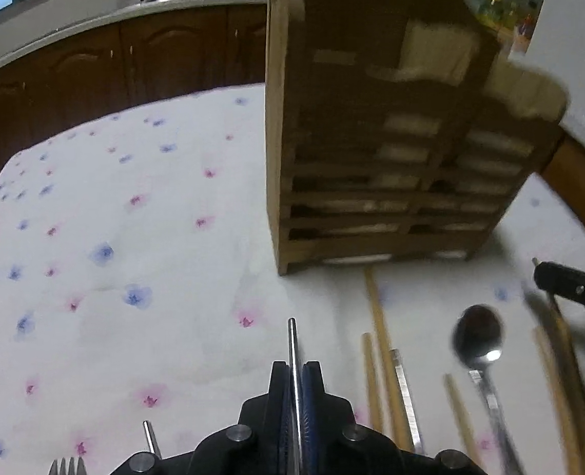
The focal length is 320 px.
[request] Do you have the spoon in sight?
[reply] yep
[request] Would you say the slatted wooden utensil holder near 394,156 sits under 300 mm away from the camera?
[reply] yep
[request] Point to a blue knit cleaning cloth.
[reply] no blue knit cleaning cloth visible
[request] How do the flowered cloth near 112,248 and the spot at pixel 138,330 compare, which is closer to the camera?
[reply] the spot at pixel 138,330
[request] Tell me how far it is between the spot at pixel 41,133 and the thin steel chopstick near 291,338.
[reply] approx. 1215 mm
